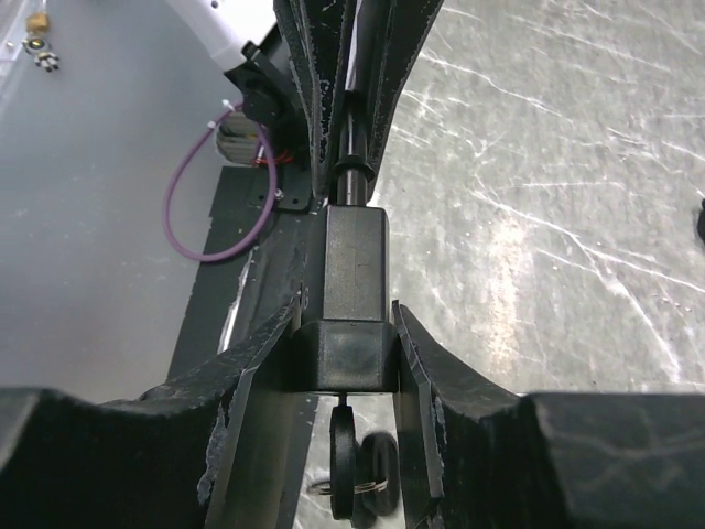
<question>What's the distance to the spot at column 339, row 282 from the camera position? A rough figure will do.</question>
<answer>11 cm</answer>
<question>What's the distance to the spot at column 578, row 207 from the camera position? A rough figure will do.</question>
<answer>44 cm</answer>
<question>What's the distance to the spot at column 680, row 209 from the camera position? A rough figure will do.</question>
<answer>42 cm</answer>
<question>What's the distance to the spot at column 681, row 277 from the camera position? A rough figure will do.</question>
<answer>40 cm</answer>
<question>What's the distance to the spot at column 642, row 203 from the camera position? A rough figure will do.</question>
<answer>43 cm</answer>
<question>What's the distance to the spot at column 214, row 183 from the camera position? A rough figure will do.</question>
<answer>50 cm</answer>
